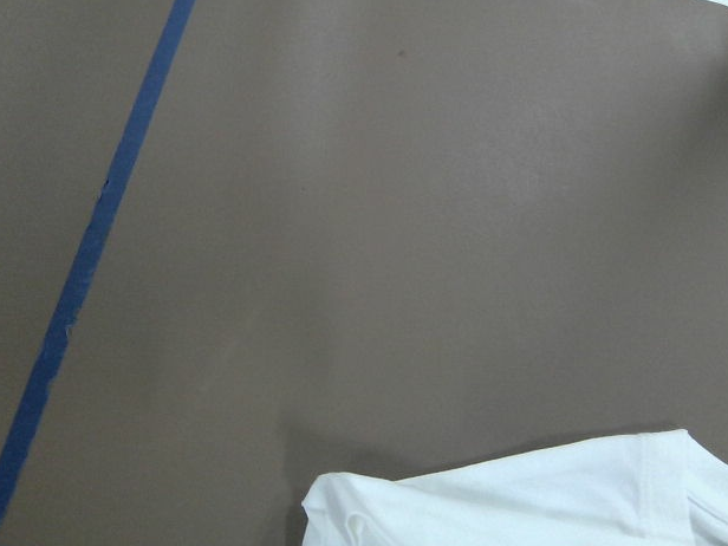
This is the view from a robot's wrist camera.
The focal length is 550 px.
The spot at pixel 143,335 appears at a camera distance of 10 in.
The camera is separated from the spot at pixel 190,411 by 9 in.
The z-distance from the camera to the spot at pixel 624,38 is 14 in.
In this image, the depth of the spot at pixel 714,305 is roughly 12 in.
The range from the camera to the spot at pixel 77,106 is 10 in.
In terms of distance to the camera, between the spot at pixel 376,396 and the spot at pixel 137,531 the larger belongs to the spot at pixel 376,396.
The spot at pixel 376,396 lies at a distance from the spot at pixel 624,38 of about 11 in.
